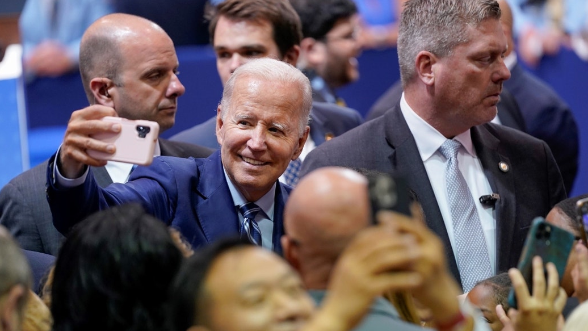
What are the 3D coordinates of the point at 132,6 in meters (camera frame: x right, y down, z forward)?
(-1.05, -1.03, 12.24)

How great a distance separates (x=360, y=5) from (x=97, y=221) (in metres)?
9.45

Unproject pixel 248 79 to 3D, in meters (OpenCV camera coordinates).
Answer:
(-0.16, -0.31, 6.72)

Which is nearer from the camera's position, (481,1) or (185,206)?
(185,206)

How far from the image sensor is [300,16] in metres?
11.7

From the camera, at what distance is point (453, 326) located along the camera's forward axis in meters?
3.98

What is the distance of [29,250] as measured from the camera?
6850 mm

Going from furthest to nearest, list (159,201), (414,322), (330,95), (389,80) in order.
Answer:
(389,80), (330,95), (159,201), (414,322)

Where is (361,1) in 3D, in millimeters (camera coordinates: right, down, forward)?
(501, -1223, 14011)

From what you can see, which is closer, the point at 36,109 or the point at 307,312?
the point at 307,312

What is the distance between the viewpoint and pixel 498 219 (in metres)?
7.66

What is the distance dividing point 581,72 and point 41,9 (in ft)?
13.4

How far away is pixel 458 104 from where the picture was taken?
25.3ft

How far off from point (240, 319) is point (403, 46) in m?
4.47

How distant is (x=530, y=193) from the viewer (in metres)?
7.96

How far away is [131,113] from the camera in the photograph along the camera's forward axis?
830 cm

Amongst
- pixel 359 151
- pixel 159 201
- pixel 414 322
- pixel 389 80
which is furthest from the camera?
pixel 389 80

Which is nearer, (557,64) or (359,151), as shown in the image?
(359,151)

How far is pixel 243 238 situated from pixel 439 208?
3.25 m

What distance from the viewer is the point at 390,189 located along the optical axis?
3700 mm

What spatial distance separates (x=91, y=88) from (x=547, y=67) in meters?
6.41

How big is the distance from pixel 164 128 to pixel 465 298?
2.34 m

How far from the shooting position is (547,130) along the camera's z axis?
10.5 meters
